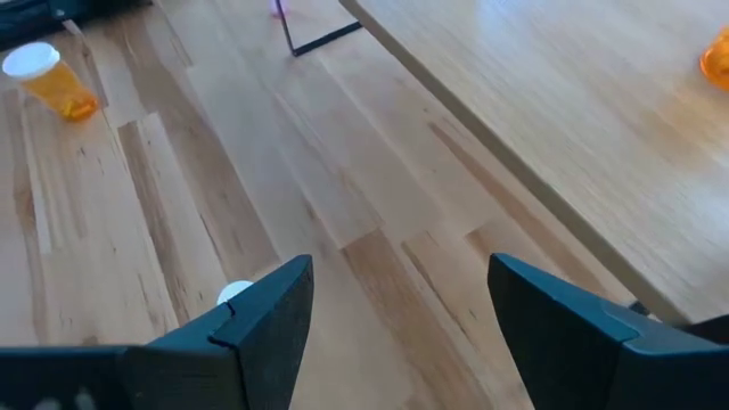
am i right that the surface at (x=452, y=351) is further from camera than the surface at (x=492, y=25)
(Y/N)
Y.

Report the depth value at the surface at (x=674, y=245).
0.131 metres.

Which has the lower depth value, the surface at (x=531, y=117) or the surface at (x=480, y=49)?
The surface at (x=531, y=117).

Taking 0.18 metres as the threshold, is the surface at (x=388, y=230) beyond it from the camera? (Y/N)
Y.

Distance between the surface at (x=388, y=230) and the surface at (x=531, y=117) please
0.162 metres.

Depth of the surface at (x=524, y=27) from the viewer?
0.195 metres.

